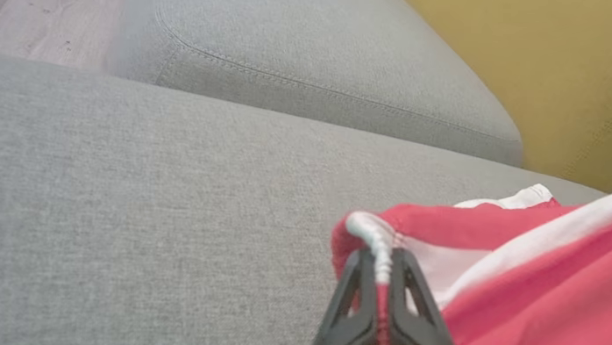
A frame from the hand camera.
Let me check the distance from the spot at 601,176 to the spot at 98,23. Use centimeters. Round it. Roughly 117cm in a straight line.
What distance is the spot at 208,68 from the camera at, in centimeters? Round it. That's 46cm.
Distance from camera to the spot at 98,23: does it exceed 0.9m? yes
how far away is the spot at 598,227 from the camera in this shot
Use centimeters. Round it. The camera is 16cm from the spot at 598,227.
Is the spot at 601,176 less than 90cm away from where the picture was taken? yes
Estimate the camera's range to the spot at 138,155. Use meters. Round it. Depth: 0.22m.
